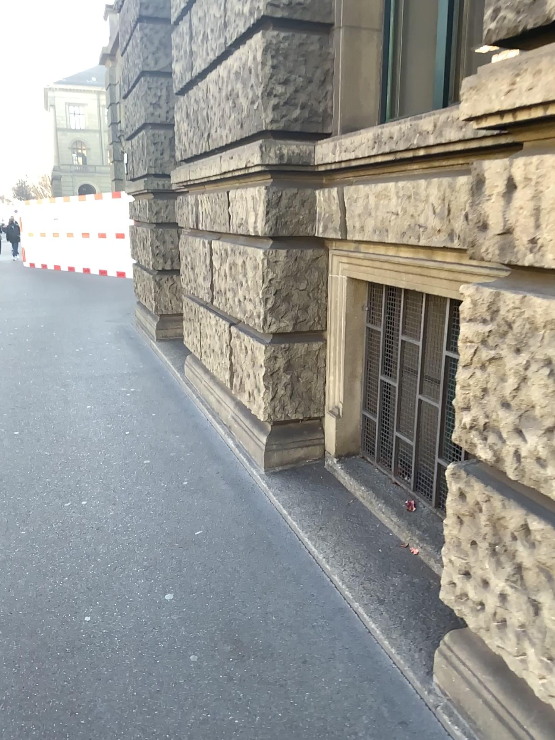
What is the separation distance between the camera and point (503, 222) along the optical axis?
1453 mm

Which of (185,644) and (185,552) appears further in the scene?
(185,552)

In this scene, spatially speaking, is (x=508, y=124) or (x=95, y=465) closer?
(x=508, y=124)

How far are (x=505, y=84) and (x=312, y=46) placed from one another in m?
1.91

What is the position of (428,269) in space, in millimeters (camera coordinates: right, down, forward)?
(581, -357, 2350)

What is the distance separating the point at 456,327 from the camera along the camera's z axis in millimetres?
2178

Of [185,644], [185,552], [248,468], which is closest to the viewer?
[185,644]

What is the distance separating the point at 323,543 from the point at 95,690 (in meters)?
1.14

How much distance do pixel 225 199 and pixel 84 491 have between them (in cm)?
190

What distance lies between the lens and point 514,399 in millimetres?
1468

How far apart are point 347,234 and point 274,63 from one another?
94cm

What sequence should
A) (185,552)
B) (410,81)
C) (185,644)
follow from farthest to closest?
(410,81)
(185,552)
(185,644)

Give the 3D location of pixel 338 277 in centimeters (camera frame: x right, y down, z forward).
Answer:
(32, -44, 319)

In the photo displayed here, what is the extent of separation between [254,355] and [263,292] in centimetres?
36

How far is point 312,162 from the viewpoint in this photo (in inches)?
118

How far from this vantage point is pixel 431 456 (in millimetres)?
2717

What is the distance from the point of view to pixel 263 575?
257 centimetres

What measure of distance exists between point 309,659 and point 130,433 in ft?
8.14

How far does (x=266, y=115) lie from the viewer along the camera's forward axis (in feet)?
10.3

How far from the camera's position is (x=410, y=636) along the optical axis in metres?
2.13

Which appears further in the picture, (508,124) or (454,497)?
(454,497)

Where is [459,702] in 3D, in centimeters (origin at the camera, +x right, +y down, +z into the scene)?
(53, 99, 178)

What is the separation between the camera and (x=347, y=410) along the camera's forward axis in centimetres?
345
